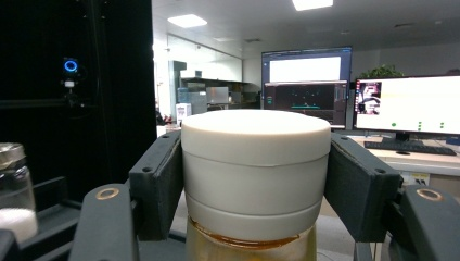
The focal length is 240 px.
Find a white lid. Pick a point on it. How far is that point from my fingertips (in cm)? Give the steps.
Where the fingertips would meet: pixel (248, 144), depth ≈ 11.2 cm
White lid: pixel (257, 163), depth ≈ 6.6 cm
Forward = object depth − fingertip depth = 6.6 − 11.2 = -4.6 cm
Right of the fingertips ≈ -0.1 cm
Down from the fingertips ≈ 0.3 cm
Straight-line distance = √(forward² + right² + down²) = √((-4.6)² + (-0.1)² + 0.3²) = 4.6 cm
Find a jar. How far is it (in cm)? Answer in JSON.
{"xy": [15, 185], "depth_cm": 21.7}
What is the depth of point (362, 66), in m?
5.38
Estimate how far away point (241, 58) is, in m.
5.91
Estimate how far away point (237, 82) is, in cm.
578.7
